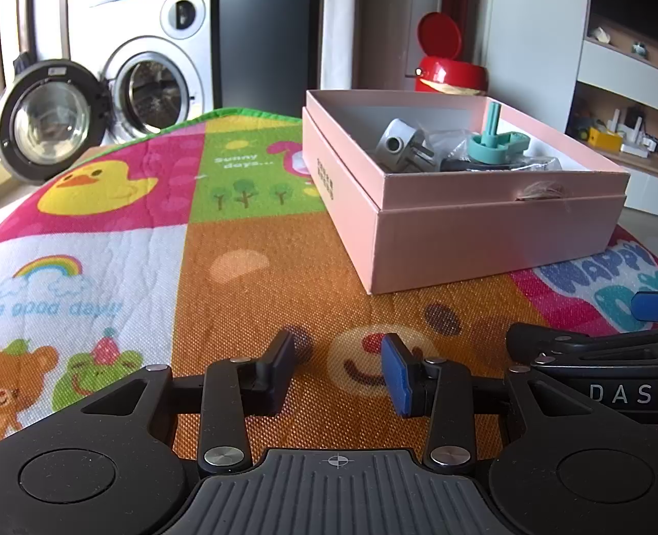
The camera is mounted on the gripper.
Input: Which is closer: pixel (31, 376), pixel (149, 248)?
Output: Closer: pixel (31, 376)
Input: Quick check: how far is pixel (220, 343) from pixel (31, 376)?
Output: Roughly 103 millimetres.
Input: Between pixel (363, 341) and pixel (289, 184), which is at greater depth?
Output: Pixel (289, 184) is farther.
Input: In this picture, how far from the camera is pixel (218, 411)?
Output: 76 millimetres.
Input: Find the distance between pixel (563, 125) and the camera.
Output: Roughly 1400 millimetres from the viewpoint.
